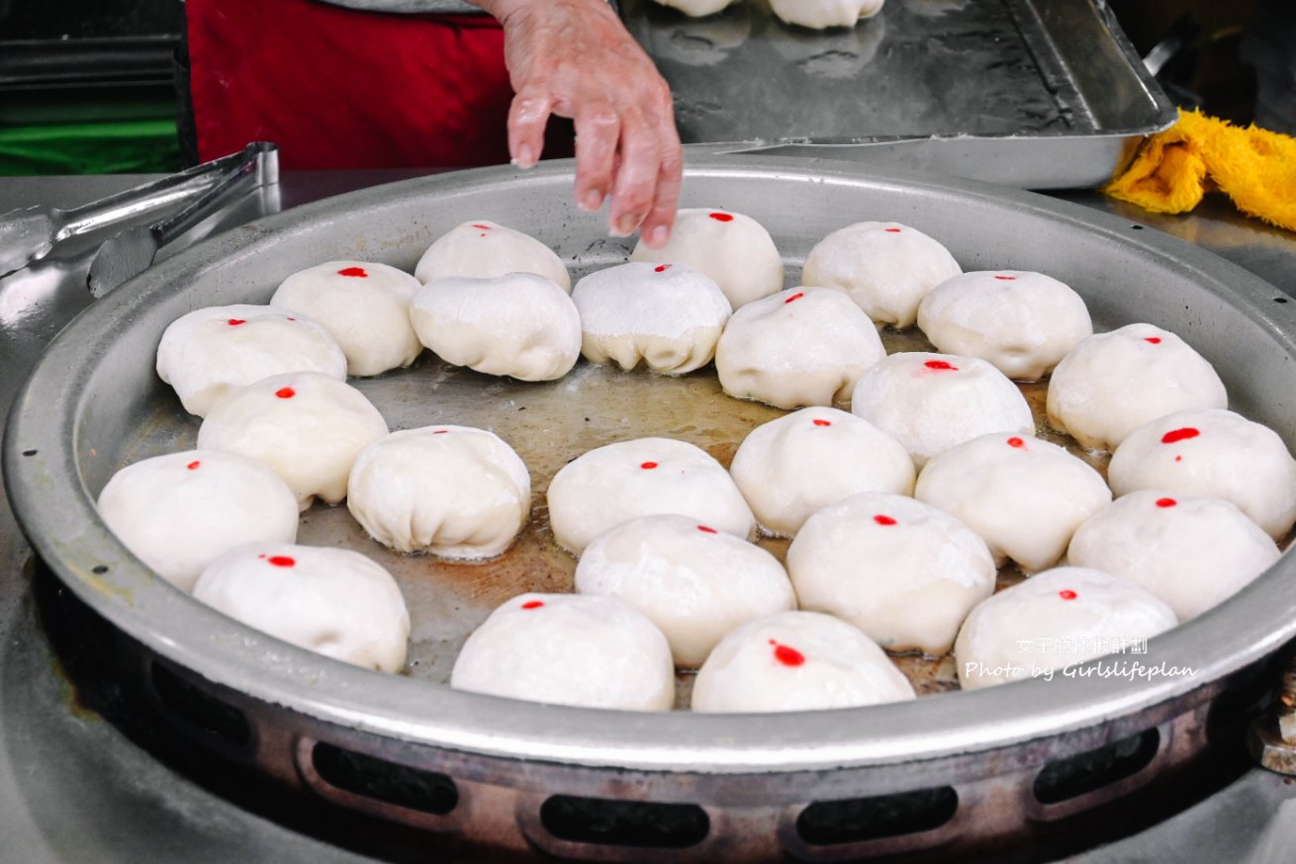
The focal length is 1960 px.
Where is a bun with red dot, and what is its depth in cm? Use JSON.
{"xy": [569, 655], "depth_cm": 77.9}
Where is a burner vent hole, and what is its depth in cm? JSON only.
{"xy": [625, 821], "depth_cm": 74.1}
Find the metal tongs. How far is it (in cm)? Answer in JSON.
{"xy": [170, 228], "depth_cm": 108.2}
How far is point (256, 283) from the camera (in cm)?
106.7
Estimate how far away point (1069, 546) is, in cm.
89.4
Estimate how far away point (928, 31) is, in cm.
145.8
